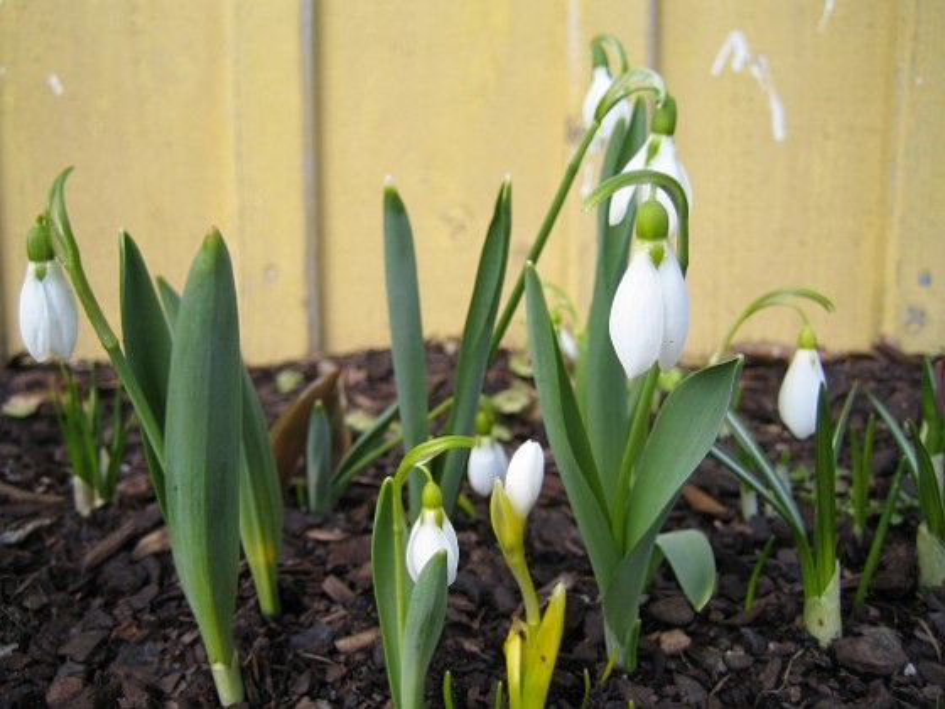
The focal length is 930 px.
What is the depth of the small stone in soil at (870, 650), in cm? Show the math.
Edges: (833, 651), (905, 651)
Real size ≈ 1.9 cm
Apparent size = 905 - 833 = 72 px
Depth = focal length × real size / apparent size = 930 × 1.9 / 72 = 24.5 cm
